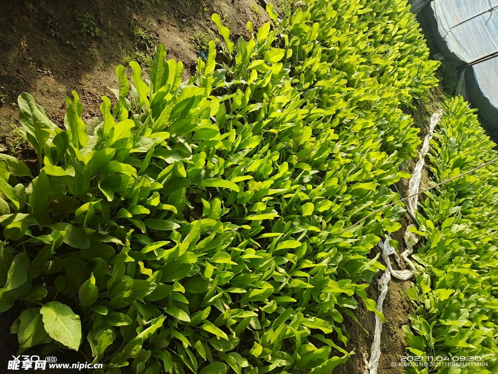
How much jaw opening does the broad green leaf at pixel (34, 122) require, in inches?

2.2 inches

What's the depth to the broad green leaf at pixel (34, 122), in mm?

754 millimeters

